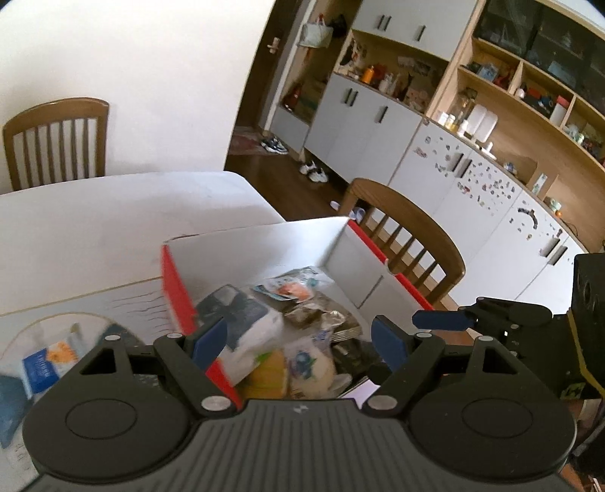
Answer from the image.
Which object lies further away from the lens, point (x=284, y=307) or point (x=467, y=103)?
point (x=467, y=103)
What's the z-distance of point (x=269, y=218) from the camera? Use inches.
22 in
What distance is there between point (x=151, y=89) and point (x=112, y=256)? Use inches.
35 in
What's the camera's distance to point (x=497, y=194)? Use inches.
55 in
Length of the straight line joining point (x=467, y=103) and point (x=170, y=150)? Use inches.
77 in
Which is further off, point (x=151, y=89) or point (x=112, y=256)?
point (x=151, y=89)
